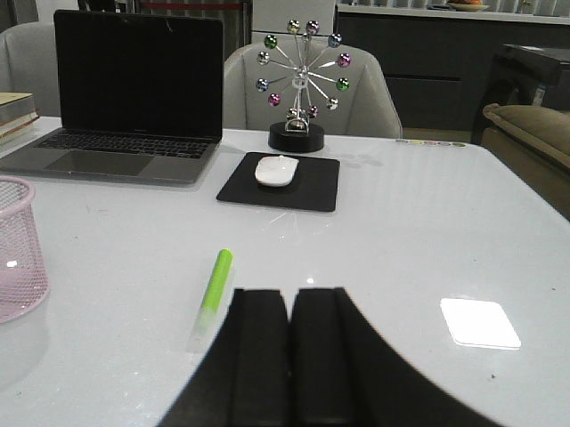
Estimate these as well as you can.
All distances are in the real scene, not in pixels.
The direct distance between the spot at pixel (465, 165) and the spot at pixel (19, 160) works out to 72 cm.
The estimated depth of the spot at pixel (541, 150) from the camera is 130 cm.
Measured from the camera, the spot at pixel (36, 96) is 117 cm away.
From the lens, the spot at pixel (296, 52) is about 108 cm away.
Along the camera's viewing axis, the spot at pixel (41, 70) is 116 cm out.
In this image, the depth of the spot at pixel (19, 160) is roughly 67 cm.
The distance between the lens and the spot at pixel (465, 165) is 77 cm.
